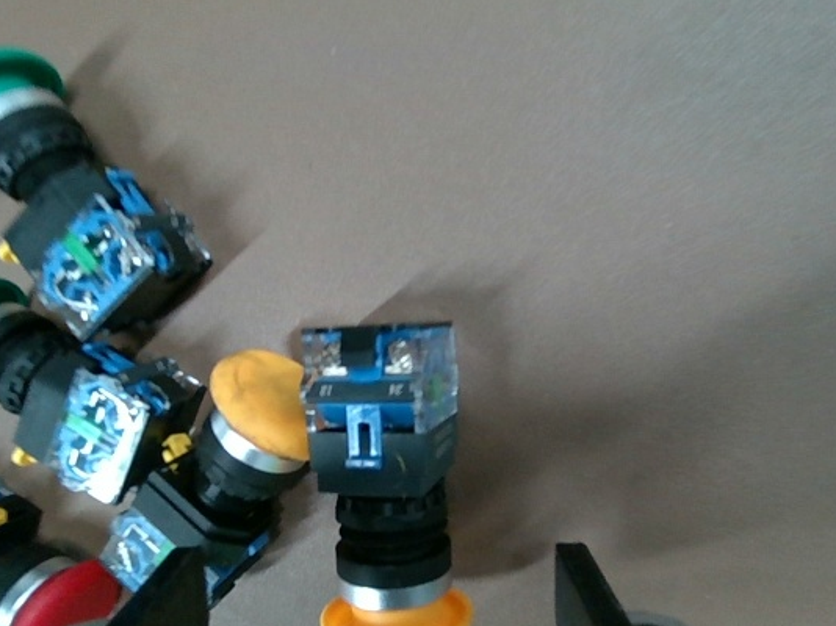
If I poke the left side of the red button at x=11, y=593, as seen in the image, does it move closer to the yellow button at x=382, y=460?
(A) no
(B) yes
(B)
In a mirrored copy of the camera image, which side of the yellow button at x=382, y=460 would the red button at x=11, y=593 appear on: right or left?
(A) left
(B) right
(B)
